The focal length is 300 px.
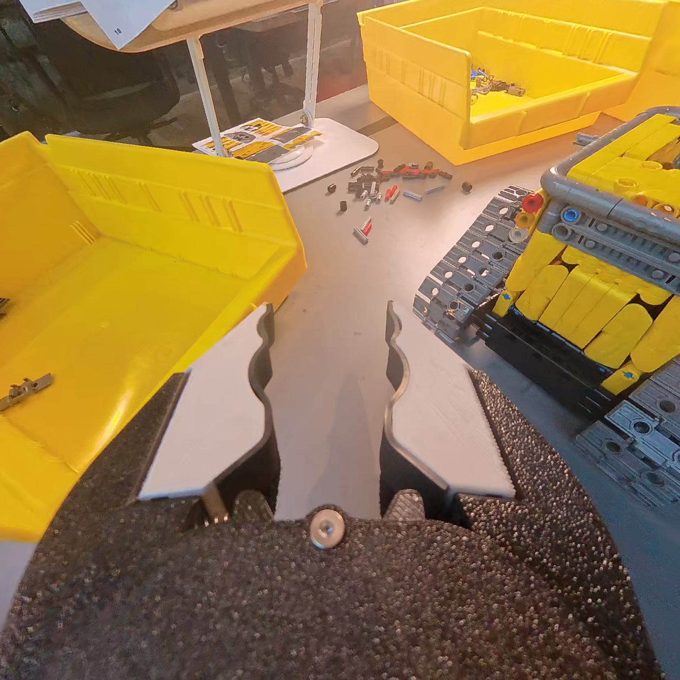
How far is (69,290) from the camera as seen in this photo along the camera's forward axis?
0.960 ft

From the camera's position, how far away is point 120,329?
256 mm

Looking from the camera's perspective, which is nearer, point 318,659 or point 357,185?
point 318,659

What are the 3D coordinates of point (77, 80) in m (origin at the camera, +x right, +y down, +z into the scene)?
(-1.311, -1.296, 1.475)

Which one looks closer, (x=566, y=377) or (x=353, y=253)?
(x=566, y=377)

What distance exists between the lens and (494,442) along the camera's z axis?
73 millimetres

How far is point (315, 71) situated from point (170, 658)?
1.663ft

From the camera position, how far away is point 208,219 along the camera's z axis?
0.242 metres

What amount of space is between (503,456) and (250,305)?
0.162 metres

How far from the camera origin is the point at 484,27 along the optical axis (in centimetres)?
47.0

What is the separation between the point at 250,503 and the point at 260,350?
0.170ft

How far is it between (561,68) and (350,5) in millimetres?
368

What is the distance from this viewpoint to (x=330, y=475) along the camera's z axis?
0.176m

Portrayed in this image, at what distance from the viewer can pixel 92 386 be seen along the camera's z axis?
0.225 m

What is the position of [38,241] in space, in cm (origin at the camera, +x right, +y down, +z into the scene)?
(-30.3, -9.9, 29.8)

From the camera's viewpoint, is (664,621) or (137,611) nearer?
(137,611)

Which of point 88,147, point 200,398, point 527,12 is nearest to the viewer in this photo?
point 200,398

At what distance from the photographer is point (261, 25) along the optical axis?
50.26 inches

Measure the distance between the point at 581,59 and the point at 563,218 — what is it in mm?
416

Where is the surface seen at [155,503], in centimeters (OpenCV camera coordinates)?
(-3.6, 3.2, 5.9)

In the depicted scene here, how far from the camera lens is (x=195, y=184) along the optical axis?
0.732ft

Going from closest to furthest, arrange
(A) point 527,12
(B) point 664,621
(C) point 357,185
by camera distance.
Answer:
1. (B) point 664,621
2. (C) point 357,185
3. (A) point 527,12

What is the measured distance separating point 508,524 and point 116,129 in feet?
7.343
